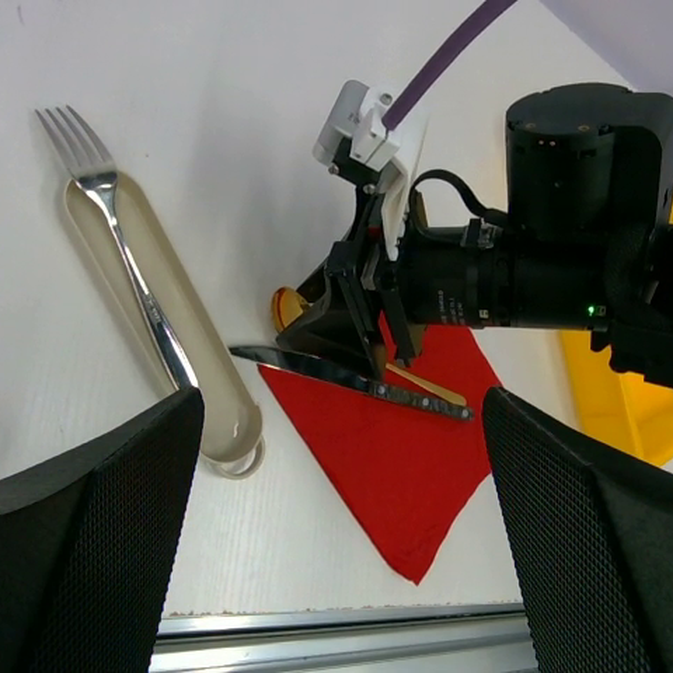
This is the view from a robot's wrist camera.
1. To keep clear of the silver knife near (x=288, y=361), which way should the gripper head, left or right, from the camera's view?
right
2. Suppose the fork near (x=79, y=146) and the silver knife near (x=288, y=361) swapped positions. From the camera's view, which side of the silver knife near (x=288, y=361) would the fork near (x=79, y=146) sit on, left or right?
right
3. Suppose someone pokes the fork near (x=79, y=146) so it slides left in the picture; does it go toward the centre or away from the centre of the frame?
away from the centre
